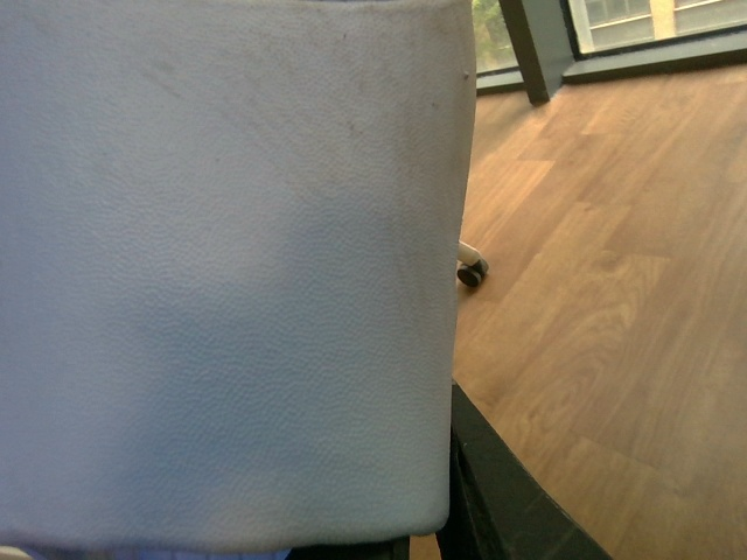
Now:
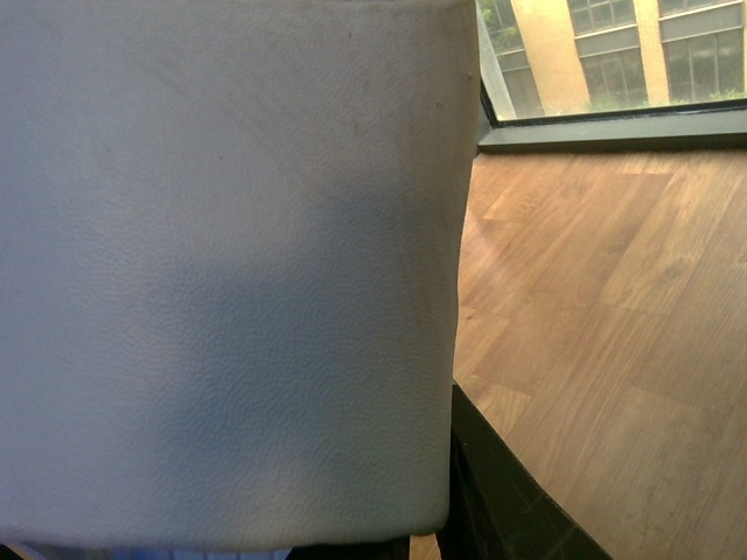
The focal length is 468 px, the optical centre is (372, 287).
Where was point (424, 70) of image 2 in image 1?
moved
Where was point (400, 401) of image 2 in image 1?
moved
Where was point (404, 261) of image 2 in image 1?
moved
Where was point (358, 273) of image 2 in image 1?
moved
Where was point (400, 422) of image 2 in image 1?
moved
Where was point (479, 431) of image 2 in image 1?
on the gripper
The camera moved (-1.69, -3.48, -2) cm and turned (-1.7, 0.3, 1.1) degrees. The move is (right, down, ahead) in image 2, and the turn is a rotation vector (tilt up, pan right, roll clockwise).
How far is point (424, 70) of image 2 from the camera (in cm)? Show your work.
Same point in image 1: it moved, so can't triangulate
Depth by eye ~ 6.7 cm
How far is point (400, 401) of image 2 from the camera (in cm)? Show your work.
Same point in image 1: it moved, so can't triangulate
Depth by eye ~ 6.8 cm
